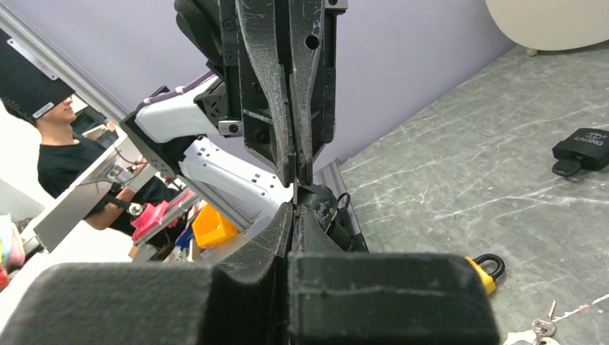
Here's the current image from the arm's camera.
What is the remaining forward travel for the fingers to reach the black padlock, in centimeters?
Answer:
19.2
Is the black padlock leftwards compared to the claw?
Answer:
no
